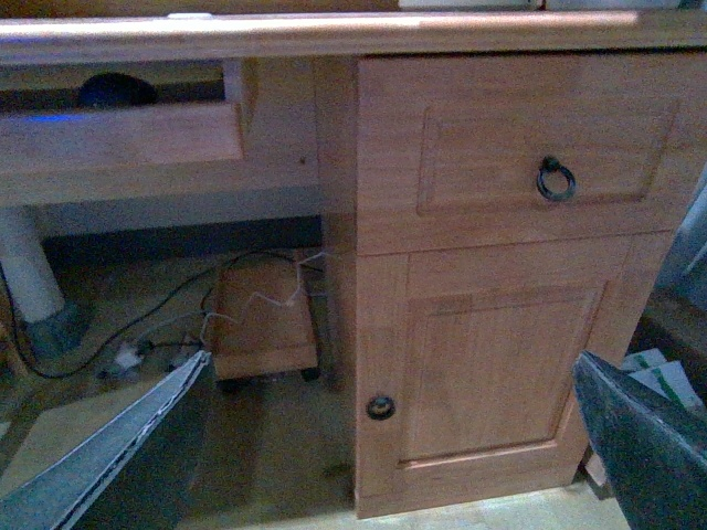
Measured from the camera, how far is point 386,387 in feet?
1.97

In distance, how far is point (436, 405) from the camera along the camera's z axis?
2.104 ft

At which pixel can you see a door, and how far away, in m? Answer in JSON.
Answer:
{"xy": [486, 375], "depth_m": 0.627}

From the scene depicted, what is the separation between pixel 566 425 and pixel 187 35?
75.4 centimetres

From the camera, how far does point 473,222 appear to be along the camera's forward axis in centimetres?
48.0

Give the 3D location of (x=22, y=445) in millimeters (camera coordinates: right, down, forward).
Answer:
(-721, 382, 949)

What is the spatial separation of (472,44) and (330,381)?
0.88 metres

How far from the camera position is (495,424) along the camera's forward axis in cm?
69.0

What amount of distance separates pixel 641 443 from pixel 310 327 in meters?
1.08

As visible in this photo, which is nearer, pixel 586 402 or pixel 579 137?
pixel 586 402

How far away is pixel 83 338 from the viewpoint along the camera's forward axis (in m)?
1.25

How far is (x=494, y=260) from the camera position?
51.4 cm

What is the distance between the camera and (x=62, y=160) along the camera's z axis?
36.7cm

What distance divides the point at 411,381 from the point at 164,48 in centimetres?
47.8

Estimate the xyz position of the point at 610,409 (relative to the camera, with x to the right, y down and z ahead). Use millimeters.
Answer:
(52, 28, 88)

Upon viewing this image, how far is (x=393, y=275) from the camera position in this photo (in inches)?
19.81

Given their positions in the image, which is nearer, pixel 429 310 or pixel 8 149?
pixel 8 149

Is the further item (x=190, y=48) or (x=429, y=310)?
(x=429, y=310)
